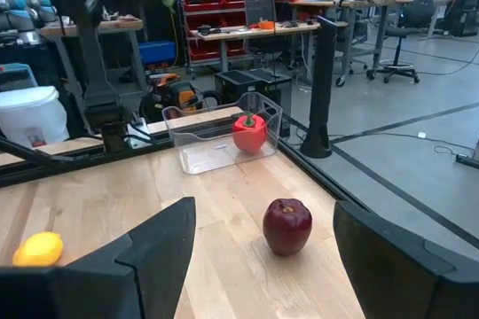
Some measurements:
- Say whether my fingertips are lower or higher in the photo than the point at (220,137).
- Lower
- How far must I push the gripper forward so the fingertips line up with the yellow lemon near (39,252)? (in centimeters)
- About 24.0 centimeters
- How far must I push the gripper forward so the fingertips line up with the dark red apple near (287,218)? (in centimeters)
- About 24.3 centimeters
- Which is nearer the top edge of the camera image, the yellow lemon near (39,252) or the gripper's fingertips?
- The gripper's fingertips
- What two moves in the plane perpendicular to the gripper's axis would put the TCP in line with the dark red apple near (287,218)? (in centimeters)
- Right: 5.0 centimeters, down: 15.6 centimeters
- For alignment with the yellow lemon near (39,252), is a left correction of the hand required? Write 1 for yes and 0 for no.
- 1
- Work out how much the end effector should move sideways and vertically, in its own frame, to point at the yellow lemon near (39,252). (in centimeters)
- Left: 30.1 centimeters, down: 21.0 centimeters
